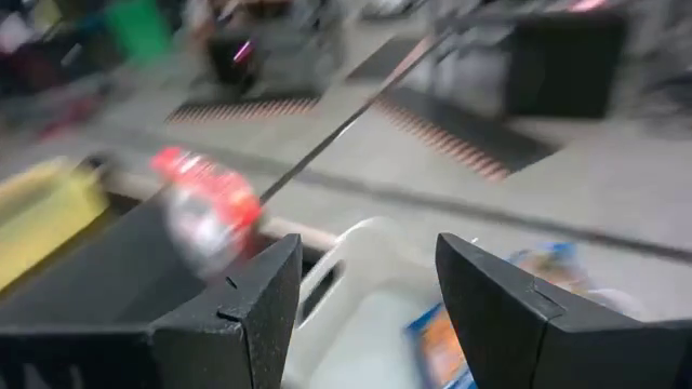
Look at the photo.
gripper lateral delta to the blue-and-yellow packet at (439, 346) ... right by 0.06 meters
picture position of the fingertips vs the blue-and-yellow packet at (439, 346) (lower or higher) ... higher
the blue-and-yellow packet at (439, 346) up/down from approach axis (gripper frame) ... down by 0.14 meters
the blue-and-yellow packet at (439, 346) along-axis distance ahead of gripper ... 0.10 meters
